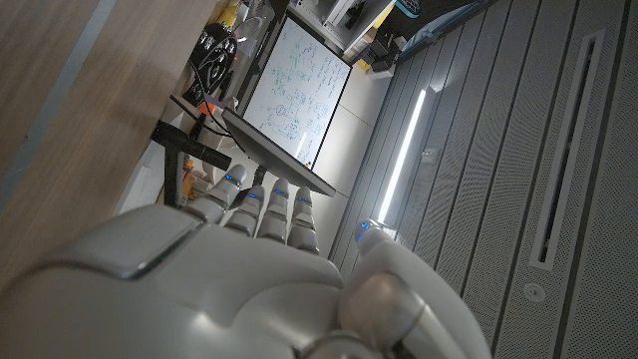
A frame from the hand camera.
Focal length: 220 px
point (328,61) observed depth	217 centimeters
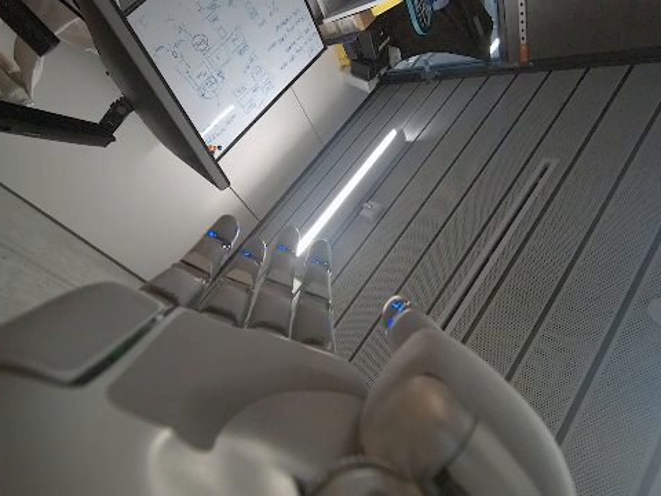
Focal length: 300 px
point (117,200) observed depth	194 centimeters
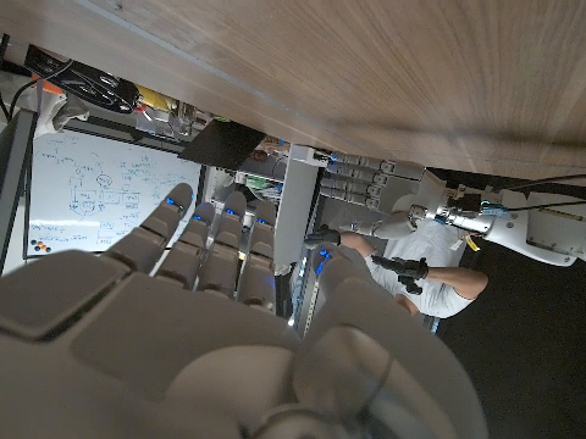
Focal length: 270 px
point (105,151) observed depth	170 centimeters
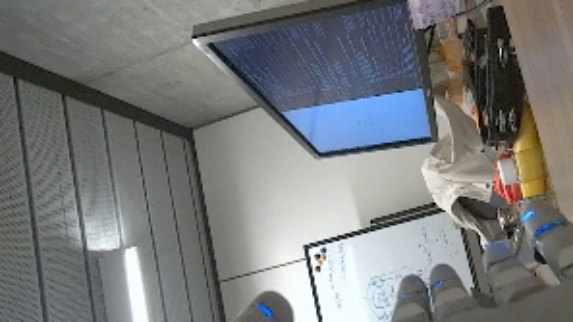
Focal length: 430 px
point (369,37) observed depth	73 centimeters
